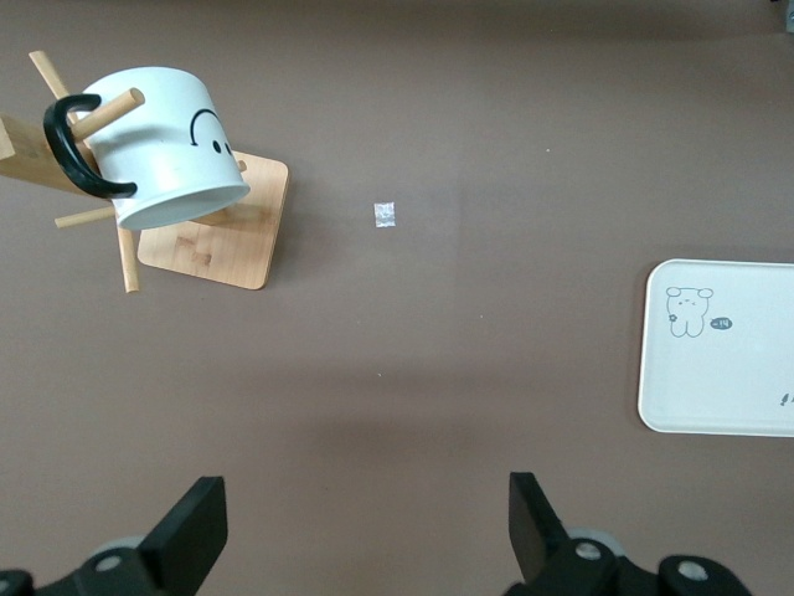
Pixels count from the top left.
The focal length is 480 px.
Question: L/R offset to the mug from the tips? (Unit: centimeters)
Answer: Left by 14.1 centimeters

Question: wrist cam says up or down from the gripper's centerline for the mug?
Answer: Up

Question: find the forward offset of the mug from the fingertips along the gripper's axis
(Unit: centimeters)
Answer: 15.7 centimeters

